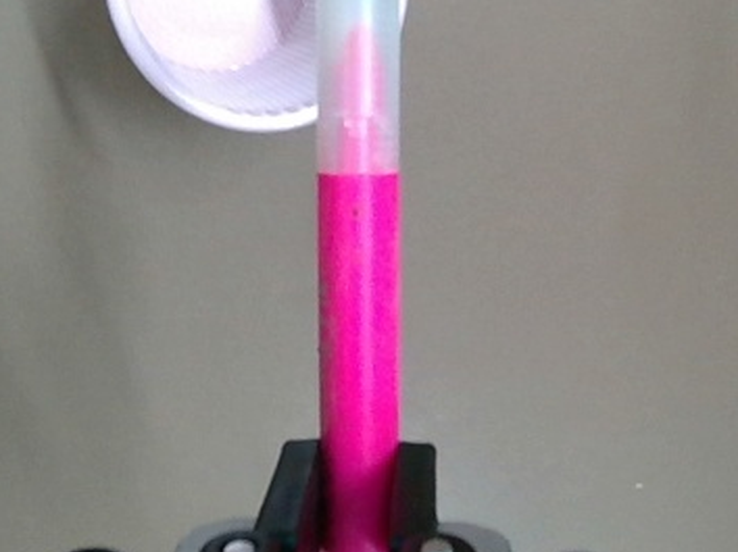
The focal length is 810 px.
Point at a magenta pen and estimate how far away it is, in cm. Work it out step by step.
Location: (357, 15)
Edge pixels: (320, 323), (399, 323)
Apparent size = 399 - 320 = 79 px
True size ≈ 1.4 cm
Depth = focal length * true size / apparent size = 810 * 1.4 / 79 = 14.4 cm
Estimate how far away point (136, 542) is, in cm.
37.7
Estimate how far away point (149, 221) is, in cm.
34.4
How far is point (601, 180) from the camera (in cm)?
43.6
